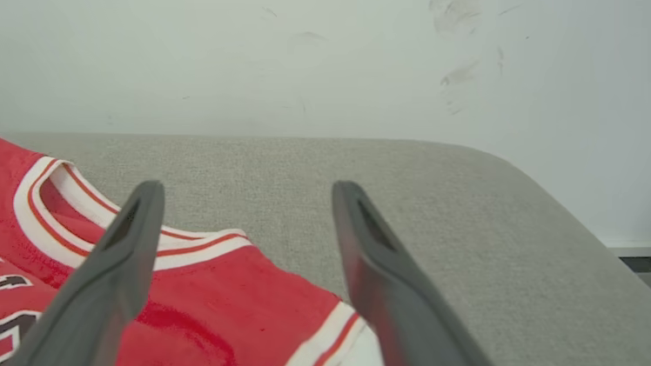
how far is the surface at (442,166) from the surface at (243,47) in real life
Measure in centimeters. ~28cm
Find out if the surface at (269,83) is farther than 40cm from the camera
(yes/no) yes
distance the surface at (269,83) and the surface at (31,346)
Measure in centimeters. ~53cm
Any idea how far the surface at (446,94) is from the surface at (104,343) (centimeters)? ~61cm
Given the surface at (104,343) and the surface at (61,80), return the one farther from the camera. the surface at (61,80)
Which is farther away in this picture, the surface at (446,94) or the surface at (442,166)? the surface at (446,94)
Depth of the surface at (243,47) from the viewer (centimeters)? ~53cm
depth from camera for the surface at (31,346)
Measure in centimeters. ~6cm
